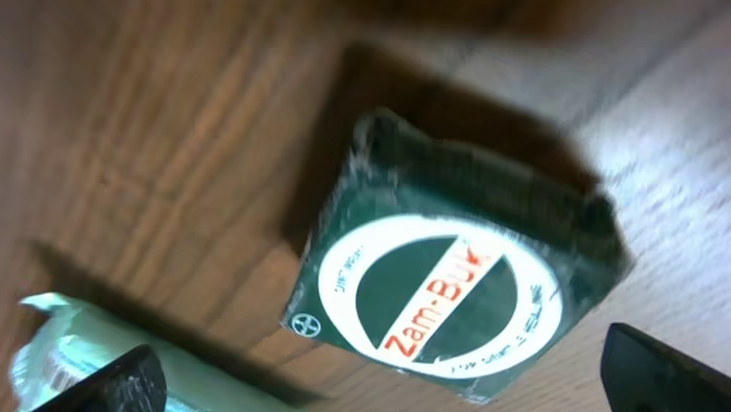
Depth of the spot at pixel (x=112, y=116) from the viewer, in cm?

12.2

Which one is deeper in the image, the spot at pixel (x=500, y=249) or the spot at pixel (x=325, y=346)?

spot at pixel (x=325, y=346)

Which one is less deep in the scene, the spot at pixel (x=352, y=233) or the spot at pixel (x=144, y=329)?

spot at pixel (x=352, y=233)

